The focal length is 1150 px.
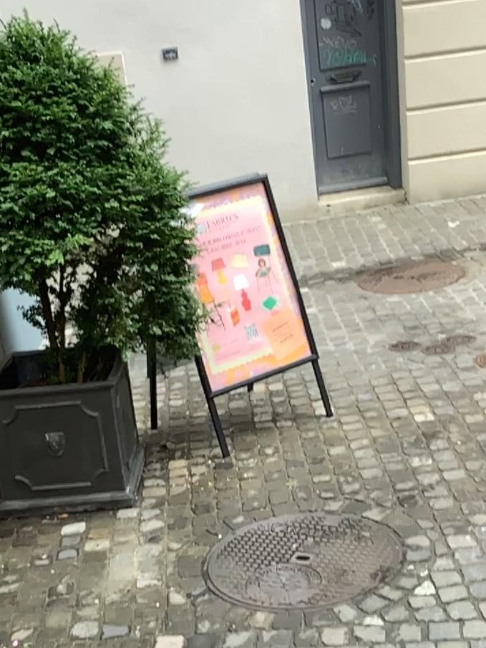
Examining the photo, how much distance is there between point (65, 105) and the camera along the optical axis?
4.26 m

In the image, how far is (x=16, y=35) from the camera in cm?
434

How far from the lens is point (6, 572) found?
4.14 m

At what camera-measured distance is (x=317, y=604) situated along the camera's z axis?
3.69m

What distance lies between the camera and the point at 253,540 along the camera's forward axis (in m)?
4.17

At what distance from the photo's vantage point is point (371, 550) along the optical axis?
13.1ft

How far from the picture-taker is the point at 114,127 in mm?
4405

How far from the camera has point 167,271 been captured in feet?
15.3
